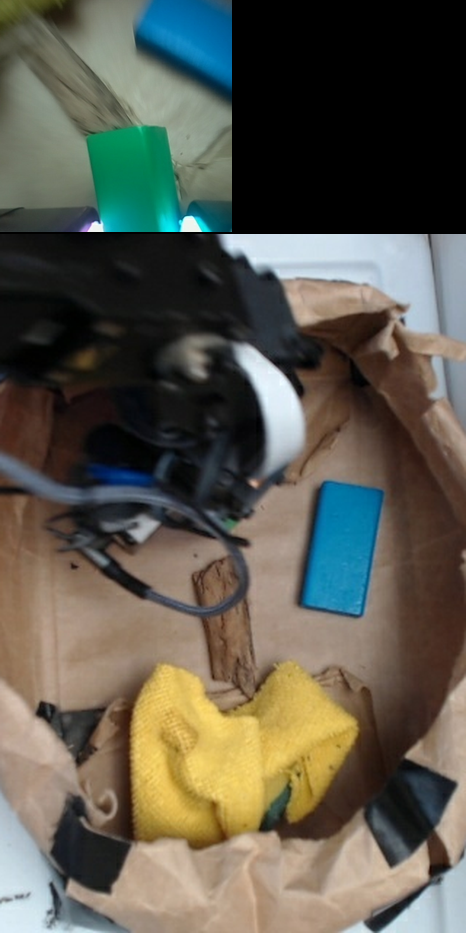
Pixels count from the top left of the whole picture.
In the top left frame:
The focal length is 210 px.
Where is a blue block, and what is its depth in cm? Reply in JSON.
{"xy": [210, 42], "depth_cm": 8.7}
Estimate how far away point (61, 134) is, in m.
0.101
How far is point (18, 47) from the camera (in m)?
0.096
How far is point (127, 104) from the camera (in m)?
0.100
